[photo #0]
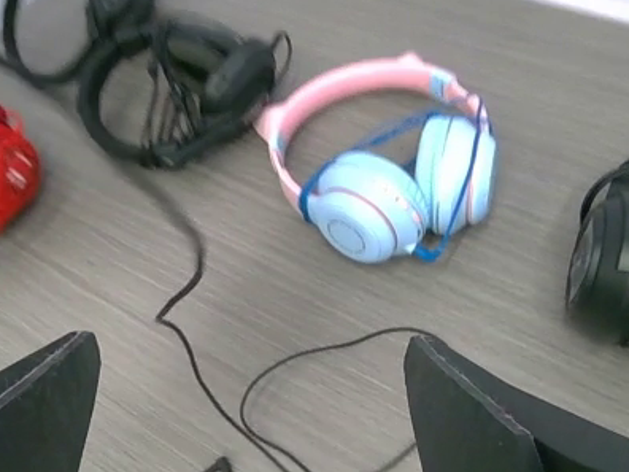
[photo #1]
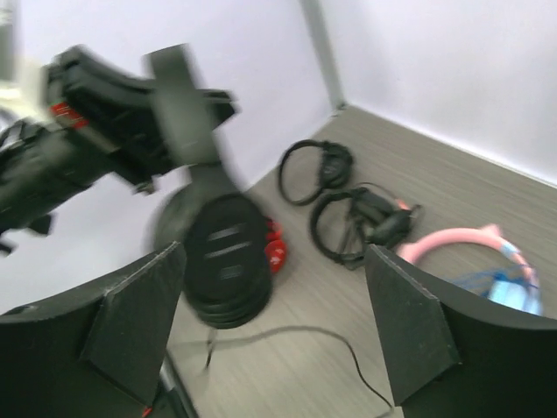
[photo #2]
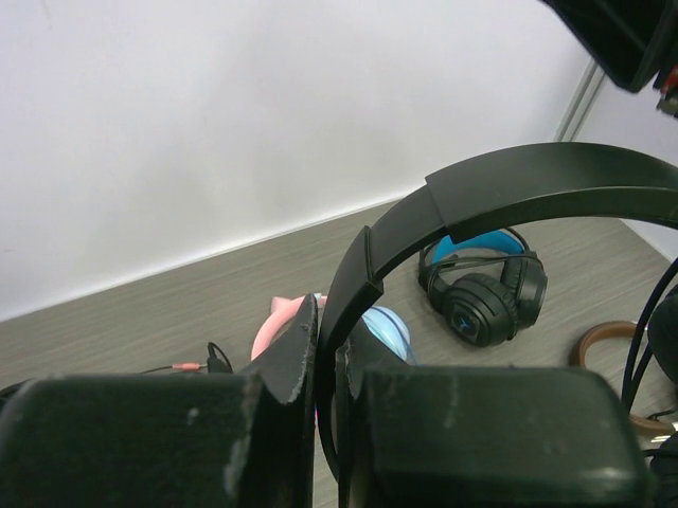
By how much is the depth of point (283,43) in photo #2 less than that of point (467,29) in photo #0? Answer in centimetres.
13.1
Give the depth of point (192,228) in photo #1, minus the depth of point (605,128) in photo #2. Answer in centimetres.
-60.5
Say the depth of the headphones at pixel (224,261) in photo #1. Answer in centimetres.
18.9
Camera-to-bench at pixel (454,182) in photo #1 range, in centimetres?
66.0
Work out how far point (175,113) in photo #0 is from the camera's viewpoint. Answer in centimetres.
60.8
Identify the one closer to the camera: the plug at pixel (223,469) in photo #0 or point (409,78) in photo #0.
plug at pixel (223,469) in photo #0
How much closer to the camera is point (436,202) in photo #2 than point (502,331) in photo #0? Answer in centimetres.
37.5
